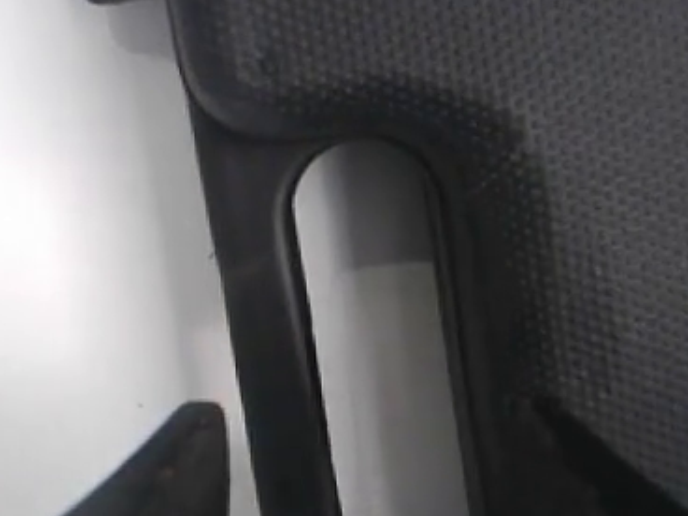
Prompt: Distance from point column 118, row 273 to point column 509, row 103?
[a] 0.092 metres
[b] 0.048 metres
[c] 0.013 metres
[d] 0.025 metres
Response: a

Prompt: Does the camera see point column 118, row 273 at a greater distance than point column 391, row 81?
[a] No
[b] Yes
Response: b

Prompt: Camera-to-point column 509, row 103 range?
[a] 0.249 metres
[b] 0.131 metres
[c] 0.069 metres
Response: b

Prompt: What's the z-distance of point column 526, row 423 from the camera?
[a] 0.112 metres
[b] 0.230 metres
Response: a

Prompt: Could you estimate how far point column 55, row 257 is from the camera?
[a] 0.186 metres
[b] 0.114 metres
[c] 0.070 metres
[d] 0.303 metres
Response: a

Prompt: In terms of depth, which comes first from the camera: point column 444, row 109 or point column 98, row 34?
[a] point column 98, row 34
[b] point column 444, row 109
Response: b

